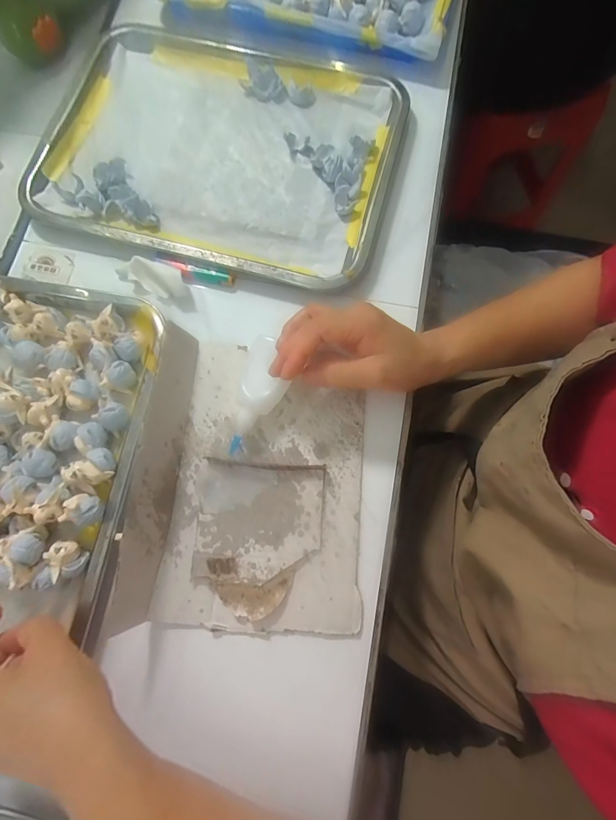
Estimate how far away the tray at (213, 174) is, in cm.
39.3
